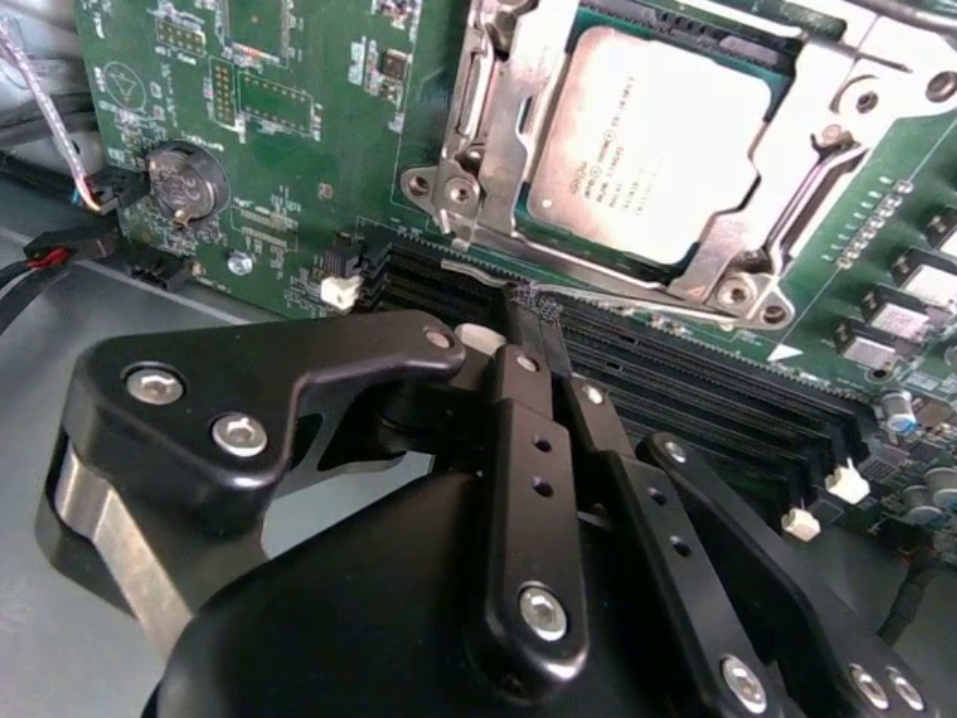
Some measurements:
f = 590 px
Measured across, the print-topped cpu at column 646, row 141 comes to 4.3 cm.
The 3D distance between the cpu cover at column 497, row 138 and the print-topped cpu at column 646, row 141 comes to 3.2 cm.
The print-topped cpu at column 646, row 141 sits 12.1 cm from the camera.
